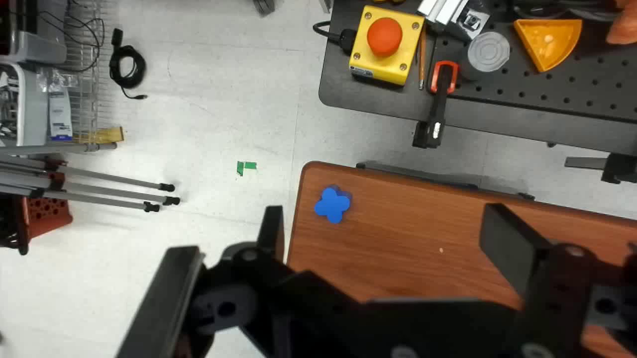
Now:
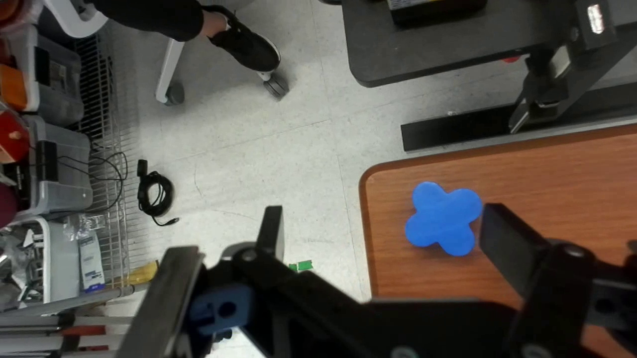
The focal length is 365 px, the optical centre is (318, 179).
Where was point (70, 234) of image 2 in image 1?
[43, 86]
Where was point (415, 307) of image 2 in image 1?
on the gripper
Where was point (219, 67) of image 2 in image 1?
out of view
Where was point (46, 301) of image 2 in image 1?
[19, 143]
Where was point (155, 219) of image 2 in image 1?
[124, 90]
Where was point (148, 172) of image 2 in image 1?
[123, 43]
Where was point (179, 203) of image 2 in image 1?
[150, 82]
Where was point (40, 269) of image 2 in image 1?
[13, 111]
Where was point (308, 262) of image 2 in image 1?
[254, 164]
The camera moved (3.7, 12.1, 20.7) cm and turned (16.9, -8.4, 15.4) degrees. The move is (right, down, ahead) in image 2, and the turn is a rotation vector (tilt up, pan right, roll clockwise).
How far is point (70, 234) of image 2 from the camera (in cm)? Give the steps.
In image 1: (43, 86)
Lens distortion: small
With the camera's turn undone = (43, 86) rotated by (-16.9, 8.4, -15.4) degrees = (120, 260)
Shift in x = 120 - 70 = 50 px
Pixels from centre = 120 - 318 = -198 px
Depth = (focal length * move right - pixels from centre * move ahead) / shift = (365 * 3.7 - (-198) * 20.7) / 50 = (1350.5 - (-4098.6)) / 50 = 5449.1 / 50 = 109.0 cm
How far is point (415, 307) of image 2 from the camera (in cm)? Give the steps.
In image 1: it moves with the camera, so can't triangulate
Depth by eye ~ 9.4 cm
